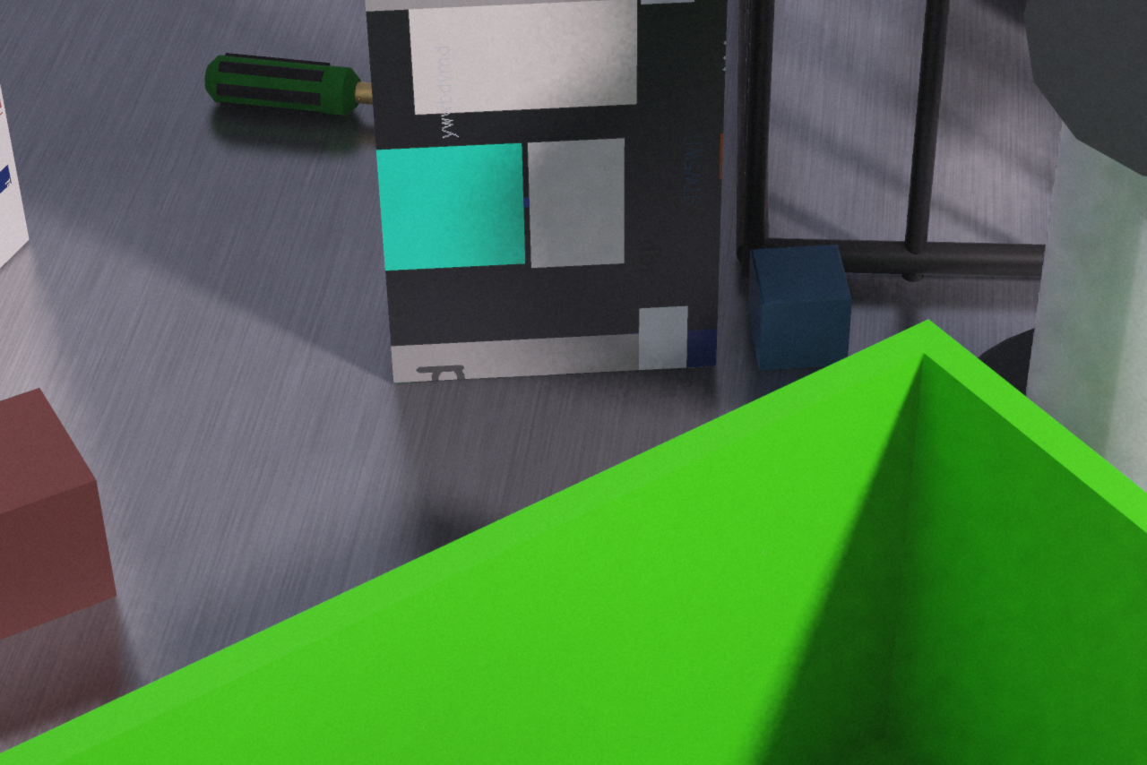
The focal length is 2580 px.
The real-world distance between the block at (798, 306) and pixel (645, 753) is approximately 18.4 centimeters.
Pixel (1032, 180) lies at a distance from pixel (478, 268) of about 19.1 centimeters.
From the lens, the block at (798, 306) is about 69.8 centimeters away.
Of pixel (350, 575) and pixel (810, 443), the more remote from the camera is pixel (350, 575).
